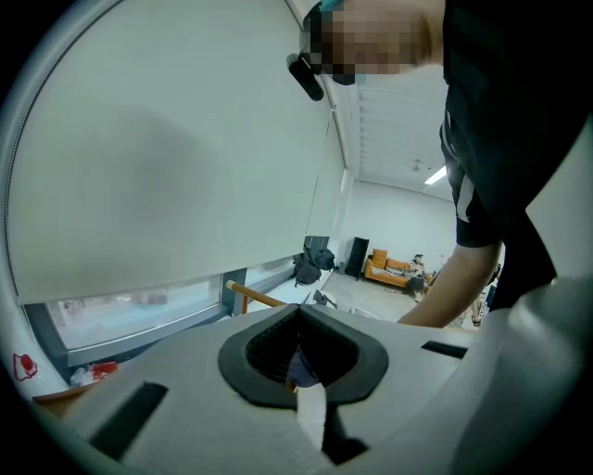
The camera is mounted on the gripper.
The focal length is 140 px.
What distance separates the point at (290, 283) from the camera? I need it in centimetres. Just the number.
152.2

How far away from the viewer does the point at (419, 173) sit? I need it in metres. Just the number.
2.774

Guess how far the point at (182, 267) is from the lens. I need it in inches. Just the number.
15.7

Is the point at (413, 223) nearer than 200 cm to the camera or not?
no

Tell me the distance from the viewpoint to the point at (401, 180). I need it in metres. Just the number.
3.378

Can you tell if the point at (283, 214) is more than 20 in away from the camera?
yes

